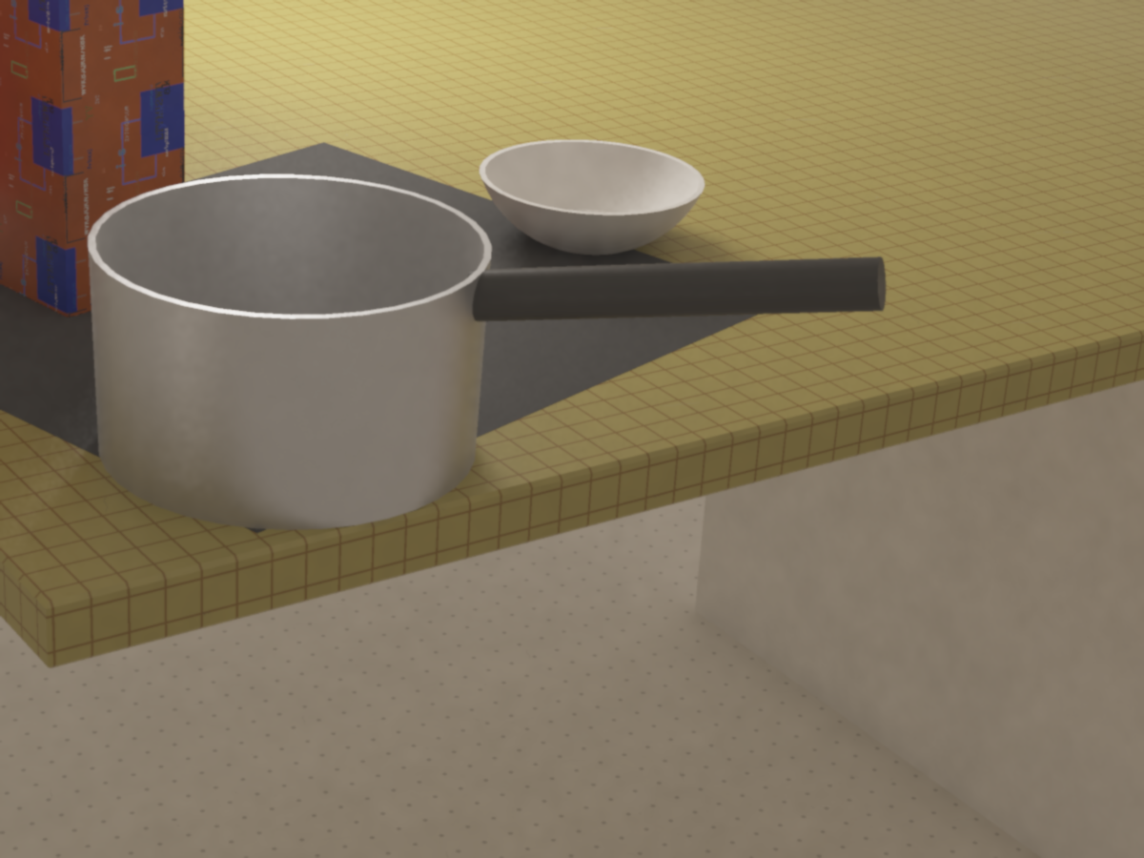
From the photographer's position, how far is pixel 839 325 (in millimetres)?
1246

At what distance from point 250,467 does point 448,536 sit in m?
0.10

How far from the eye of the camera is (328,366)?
0.98 m

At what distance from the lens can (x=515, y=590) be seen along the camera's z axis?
8.808 feet

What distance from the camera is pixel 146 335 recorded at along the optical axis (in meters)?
0.98

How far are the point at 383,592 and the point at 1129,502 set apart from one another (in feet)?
2.93

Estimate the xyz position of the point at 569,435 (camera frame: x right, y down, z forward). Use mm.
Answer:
(-1, 3, 1106)

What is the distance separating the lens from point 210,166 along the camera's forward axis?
4.617ft

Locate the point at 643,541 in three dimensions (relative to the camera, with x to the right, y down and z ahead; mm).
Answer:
(82, 129, 2809)

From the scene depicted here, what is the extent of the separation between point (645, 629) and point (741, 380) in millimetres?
1469

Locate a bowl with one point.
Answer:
(591, 190)

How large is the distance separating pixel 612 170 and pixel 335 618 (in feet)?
4.28

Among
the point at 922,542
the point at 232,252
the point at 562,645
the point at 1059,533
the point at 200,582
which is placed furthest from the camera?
the point at 562,645

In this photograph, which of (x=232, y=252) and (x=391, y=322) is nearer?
(x=391, y=322)

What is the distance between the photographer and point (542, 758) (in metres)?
2.38

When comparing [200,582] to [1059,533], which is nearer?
[200,582]

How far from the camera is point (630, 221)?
1278mm

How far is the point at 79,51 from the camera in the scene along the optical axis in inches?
45.02
